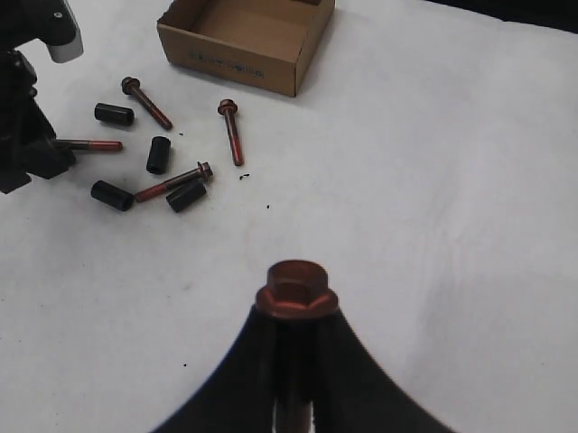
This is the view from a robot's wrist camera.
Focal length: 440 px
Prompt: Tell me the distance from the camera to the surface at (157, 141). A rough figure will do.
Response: About 42 cm.

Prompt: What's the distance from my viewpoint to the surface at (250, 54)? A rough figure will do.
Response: About 43 cm.

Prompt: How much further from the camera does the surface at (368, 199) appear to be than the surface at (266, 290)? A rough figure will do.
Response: About 30 cm.

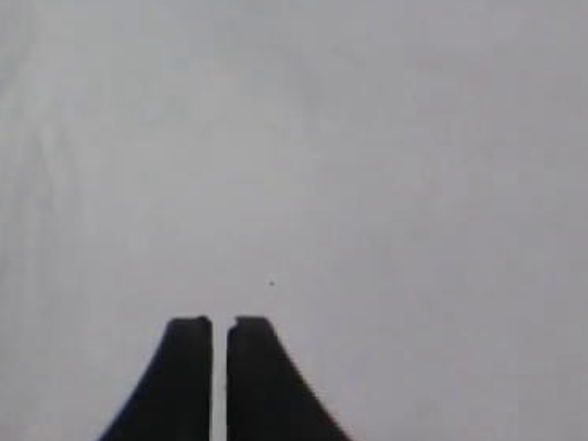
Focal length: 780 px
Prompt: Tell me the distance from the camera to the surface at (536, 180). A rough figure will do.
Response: About 34 cm.

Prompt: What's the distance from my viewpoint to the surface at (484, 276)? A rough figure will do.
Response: About 30 cm.

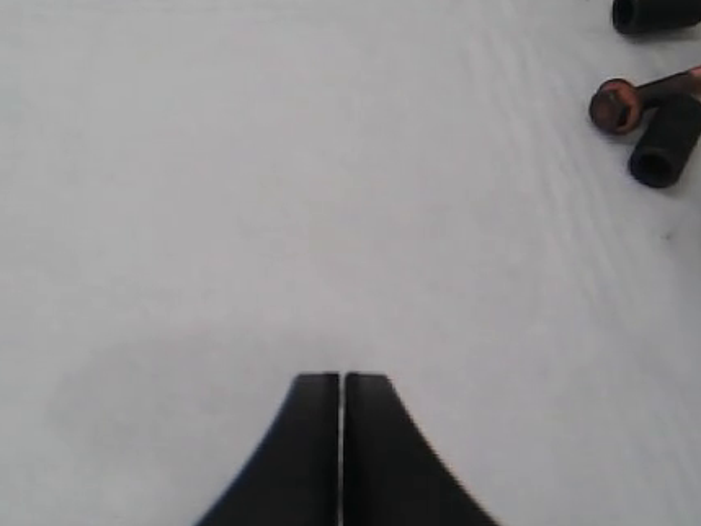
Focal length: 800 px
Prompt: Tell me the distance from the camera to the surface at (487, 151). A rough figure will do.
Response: About 30 cm.

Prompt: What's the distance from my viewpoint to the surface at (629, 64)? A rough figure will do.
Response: About 34 cm.

